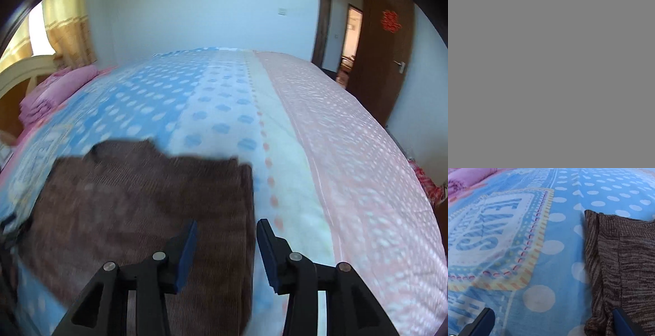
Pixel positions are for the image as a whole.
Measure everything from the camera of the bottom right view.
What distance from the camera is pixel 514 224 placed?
0.226m

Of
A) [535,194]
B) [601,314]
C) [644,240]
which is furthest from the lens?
[535,194]

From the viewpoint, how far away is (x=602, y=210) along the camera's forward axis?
0.802 feet

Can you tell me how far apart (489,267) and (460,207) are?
0.339 m

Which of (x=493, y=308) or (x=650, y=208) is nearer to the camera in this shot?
(x=493, y=308)

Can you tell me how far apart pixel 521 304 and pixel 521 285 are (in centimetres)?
2.2

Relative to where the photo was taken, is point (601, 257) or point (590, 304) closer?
point (590, 304)

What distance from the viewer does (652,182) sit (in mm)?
461

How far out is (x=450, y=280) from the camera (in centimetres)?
14.9

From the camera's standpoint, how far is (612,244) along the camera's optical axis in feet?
0.532

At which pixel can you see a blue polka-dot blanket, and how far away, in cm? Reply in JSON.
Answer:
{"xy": [546, 255], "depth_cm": 16.5}

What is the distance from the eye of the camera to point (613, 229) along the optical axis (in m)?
0.181

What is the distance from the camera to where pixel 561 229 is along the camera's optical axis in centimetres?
20.1

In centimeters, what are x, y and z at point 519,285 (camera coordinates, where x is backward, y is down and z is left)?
(-13.6, 3.3, 3.2)

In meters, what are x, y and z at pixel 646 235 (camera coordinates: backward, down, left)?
(-0.170, -0.029, -0.140)

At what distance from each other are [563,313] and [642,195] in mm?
389

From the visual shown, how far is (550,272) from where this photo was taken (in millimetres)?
145

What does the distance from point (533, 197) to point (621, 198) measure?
210 millimetres
